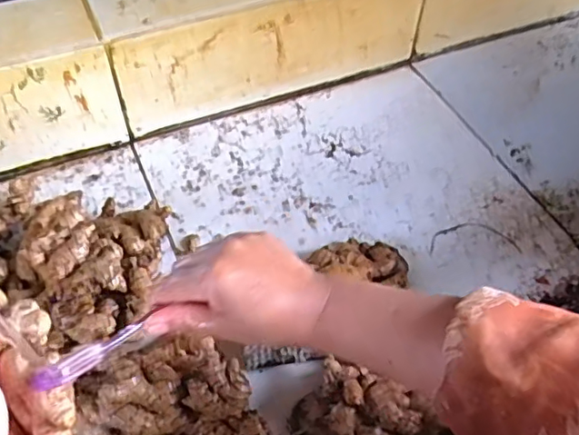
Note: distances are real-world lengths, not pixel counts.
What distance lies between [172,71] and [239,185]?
0.494ft

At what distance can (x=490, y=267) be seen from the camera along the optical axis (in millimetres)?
587

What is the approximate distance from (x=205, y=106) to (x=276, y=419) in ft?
1.290

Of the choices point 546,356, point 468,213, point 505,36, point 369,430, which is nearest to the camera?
point 546,356

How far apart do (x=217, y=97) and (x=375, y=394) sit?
41.4cm

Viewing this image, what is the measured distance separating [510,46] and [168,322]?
683 mm

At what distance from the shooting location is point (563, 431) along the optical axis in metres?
0.294

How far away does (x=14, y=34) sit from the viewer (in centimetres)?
57.1

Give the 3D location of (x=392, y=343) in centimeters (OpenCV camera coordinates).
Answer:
(6.3, 7.7, 34.4)

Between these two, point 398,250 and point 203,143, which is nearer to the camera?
point 398,250

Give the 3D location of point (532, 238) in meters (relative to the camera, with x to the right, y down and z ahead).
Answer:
(0.264, 0.023, 0.614)

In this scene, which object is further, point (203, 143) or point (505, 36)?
point (505, 36)

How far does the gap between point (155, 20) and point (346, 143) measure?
0.859 ft

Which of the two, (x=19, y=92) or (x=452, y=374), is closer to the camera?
(x=452, y=374)

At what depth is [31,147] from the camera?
63.0 cm

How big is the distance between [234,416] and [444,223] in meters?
0.315

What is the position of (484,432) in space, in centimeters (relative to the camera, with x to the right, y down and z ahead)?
(10.9, 12.0, 31.5)

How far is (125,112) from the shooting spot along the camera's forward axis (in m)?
0.652

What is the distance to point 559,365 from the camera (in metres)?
0.300

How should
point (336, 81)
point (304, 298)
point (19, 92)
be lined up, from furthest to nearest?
point (336, 81)
point (19, 92)
point (304, 298)

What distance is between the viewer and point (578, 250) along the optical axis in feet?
1.985

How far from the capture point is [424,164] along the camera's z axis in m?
0.674

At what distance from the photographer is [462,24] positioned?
2.573ft
